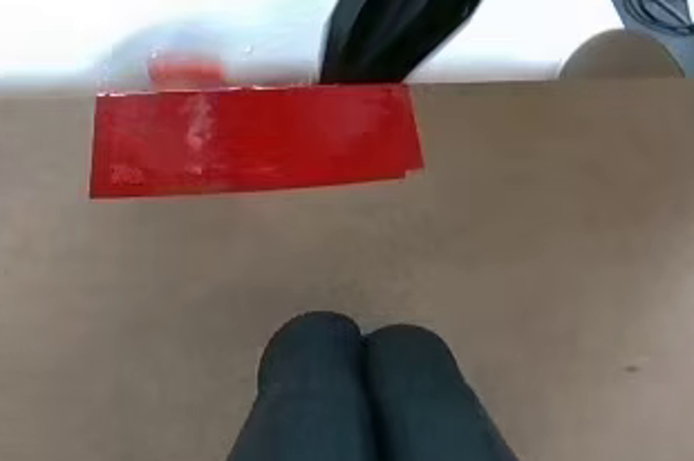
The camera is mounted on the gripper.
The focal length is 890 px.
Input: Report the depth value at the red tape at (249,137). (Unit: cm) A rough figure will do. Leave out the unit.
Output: 14
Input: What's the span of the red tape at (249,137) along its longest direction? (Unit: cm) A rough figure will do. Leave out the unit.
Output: 5
